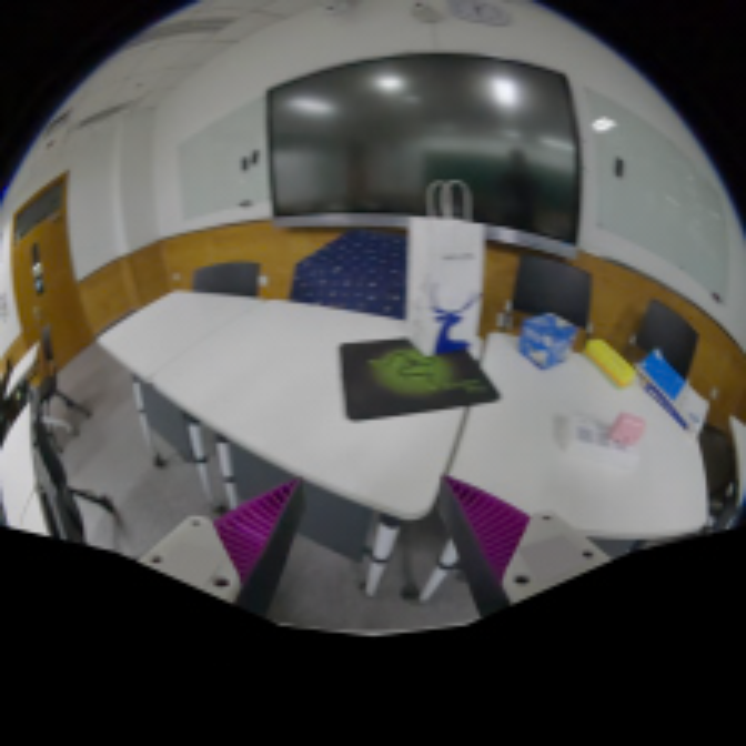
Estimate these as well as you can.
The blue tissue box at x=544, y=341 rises 0.09 m from the work surface.
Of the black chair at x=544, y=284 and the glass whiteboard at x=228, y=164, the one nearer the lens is the black chair.
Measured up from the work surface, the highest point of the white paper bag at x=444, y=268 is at 0.28 m.
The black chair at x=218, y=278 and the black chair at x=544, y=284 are 1.50 m apart.
